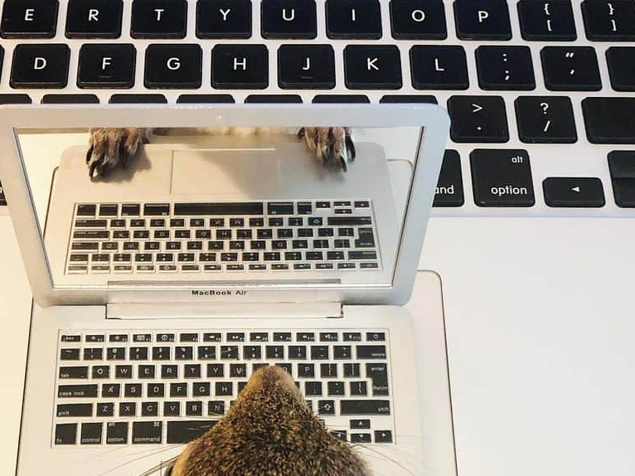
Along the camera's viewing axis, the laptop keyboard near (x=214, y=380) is 349 mm out.
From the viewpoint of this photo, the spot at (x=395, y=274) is 344 mm away.
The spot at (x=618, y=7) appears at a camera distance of 374 mm.
